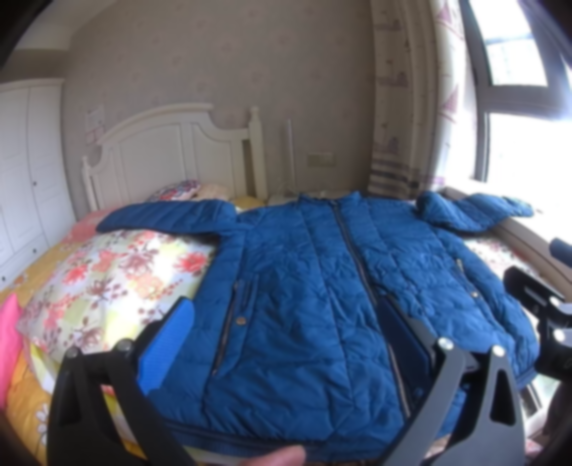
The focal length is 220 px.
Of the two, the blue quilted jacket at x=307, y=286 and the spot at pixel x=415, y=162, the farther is the spot at pixel x=415, y=162.
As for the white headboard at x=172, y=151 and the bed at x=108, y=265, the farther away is the white headboard.
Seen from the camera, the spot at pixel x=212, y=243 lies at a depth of 490 mm.
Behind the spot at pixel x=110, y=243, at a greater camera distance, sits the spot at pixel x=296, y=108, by 763 mm.
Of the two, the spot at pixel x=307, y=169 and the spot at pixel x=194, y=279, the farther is the spot at pixel x=307, y=169.
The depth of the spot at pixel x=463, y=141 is 750 mm.
